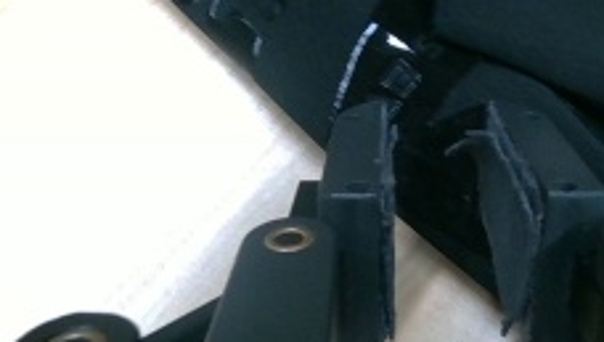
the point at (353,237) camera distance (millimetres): 81
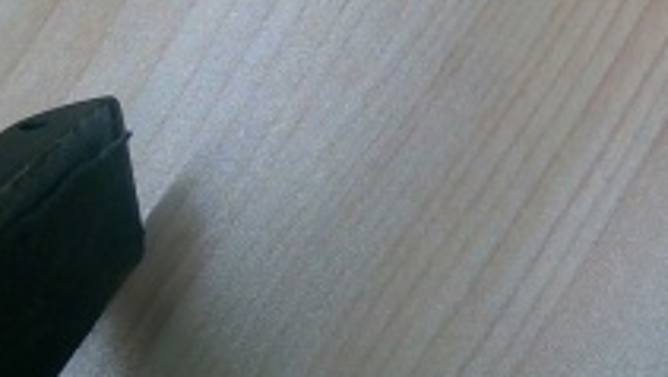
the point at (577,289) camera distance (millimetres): 91
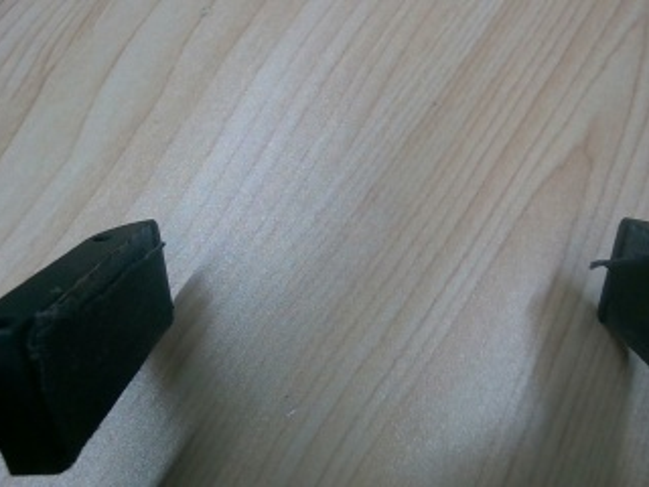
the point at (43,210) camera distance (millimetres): 110
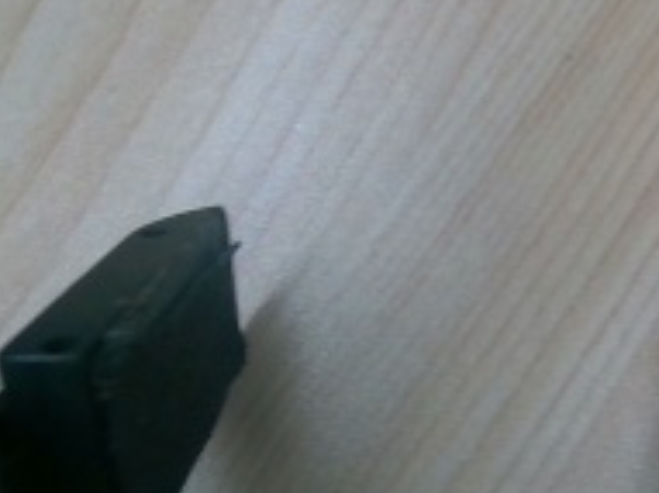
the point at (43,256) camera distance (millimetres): 117
